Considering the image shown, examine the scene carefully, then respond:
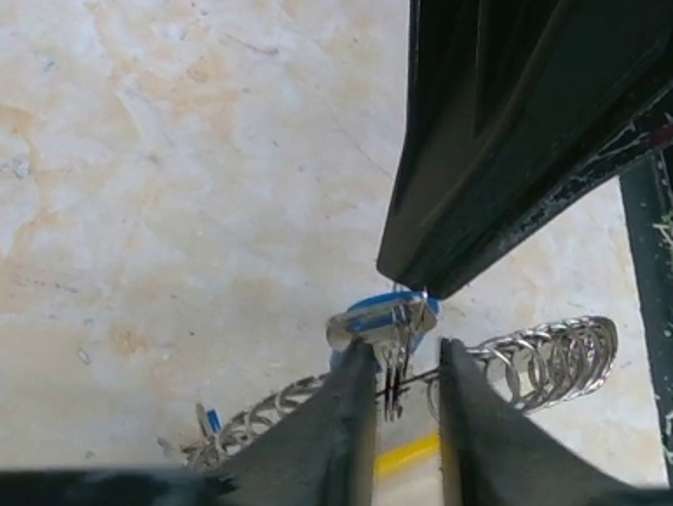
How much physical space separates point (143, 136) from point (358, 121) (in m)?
0.096

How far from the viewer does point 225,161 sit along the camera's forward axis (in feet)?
0.978

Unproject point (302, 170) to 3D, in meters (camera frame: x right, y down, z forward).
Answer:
(-0.014, -0.036, 0.302)

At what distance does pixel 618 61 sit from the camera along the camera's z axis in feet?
0.289

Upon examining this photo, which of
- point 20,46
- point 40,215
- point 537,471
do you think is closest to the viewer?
point 537,471

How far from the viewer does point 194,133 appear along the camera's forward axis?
30.4cm

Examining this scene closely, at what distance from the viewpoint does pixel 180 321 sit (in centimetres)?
25.5

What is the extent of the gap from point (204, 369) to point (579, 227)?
179mm

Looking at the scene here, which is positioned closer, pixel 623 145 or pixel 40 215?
pixel 623 145

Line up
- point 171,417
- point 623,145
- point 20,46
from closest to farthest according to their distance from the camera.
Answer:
point 623,145 → point 171,417 → point 20,46

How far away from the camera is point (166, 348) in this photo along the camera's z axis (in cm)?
24.9

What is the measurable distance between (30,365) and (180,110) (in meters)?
0.128

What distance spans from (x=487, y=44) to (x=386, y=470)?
167mm

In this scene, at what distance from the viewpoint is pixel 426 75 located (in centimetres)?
13.1

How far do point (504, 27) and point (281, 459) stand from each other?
0.075m

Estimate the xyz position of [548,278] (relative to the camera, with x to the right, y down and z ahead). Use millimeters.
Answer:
(93, 11, 291)

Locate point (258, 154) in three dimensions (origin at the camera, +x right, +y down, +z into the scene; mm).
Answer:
(-33, -43, 303)

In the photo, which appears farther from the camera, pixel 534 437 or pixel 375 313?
pixel 375 313

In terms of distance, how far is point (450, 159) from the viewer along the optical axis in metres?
0.117

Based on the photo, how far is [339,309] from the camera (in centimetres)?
26.7

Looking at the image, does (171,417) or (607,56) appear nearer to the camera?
(607,56)

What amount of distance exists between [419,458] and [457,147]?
0.154m

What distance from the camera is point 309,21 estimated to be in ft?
1.164
